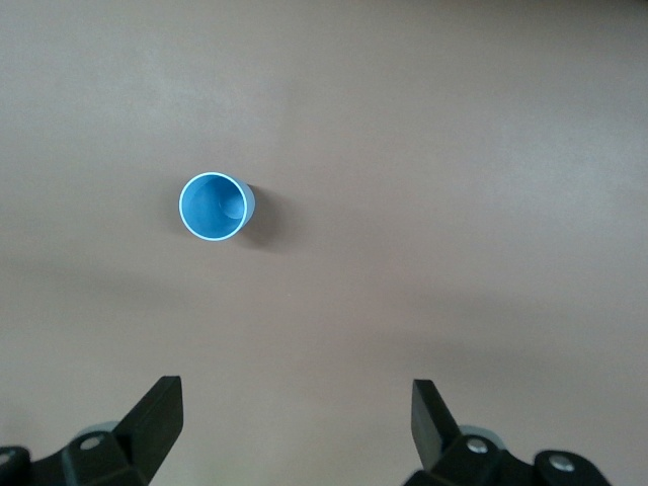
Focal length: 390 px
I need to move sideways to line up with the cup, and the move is 138mm to the left.
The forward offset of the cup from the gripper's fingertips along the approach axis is 395mm.
